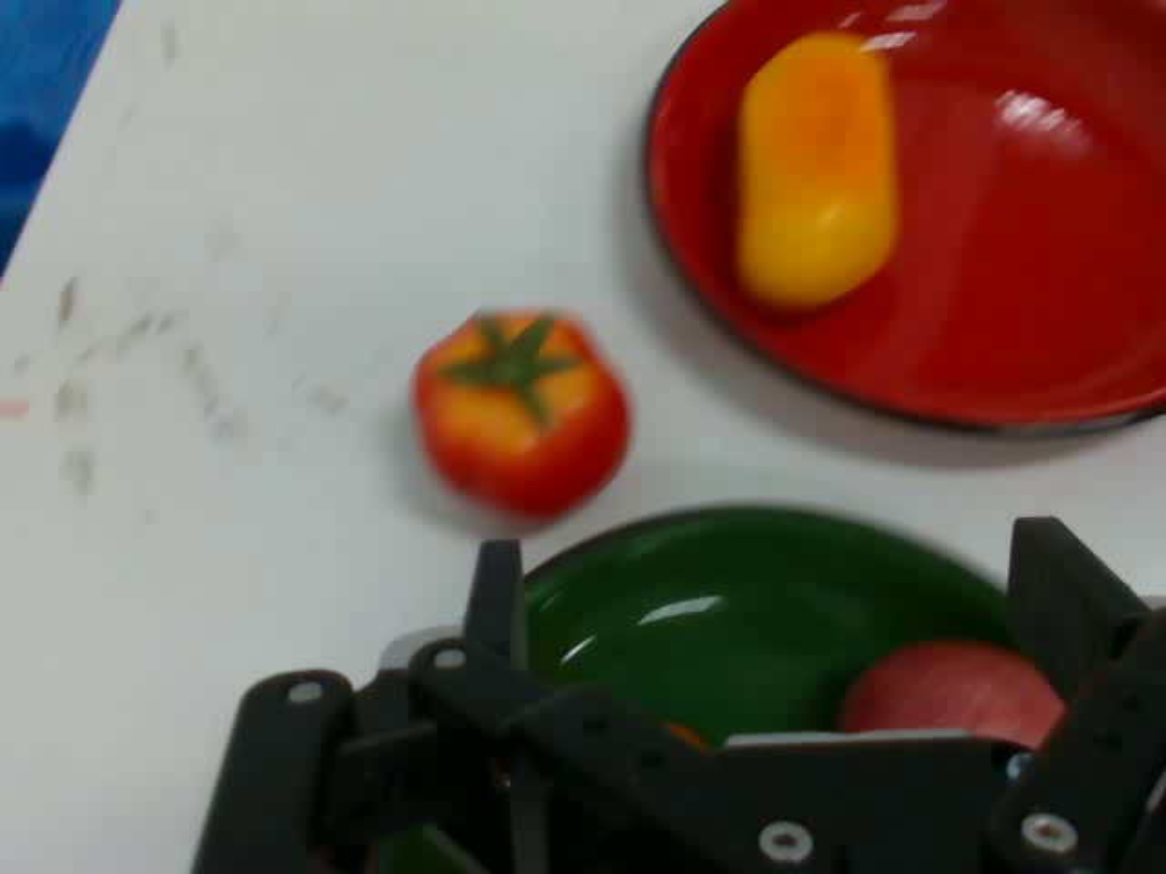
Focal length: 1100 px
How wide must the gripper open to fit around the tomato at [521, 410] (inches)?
Just about 2.5 inches.

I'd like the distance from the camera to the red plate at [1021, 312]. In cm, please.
Approximately 42.4 centimeters.

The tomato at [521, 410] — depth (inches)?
The depth is 13.4 inches.

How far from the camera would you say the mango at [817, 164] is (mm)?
About 399 millimeters.

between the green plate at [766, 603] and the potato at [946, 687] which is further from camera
The green plate is the farther one.

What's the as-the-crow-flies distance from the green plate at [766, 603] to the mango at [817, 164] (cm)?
Just about 16.1 centimeters.

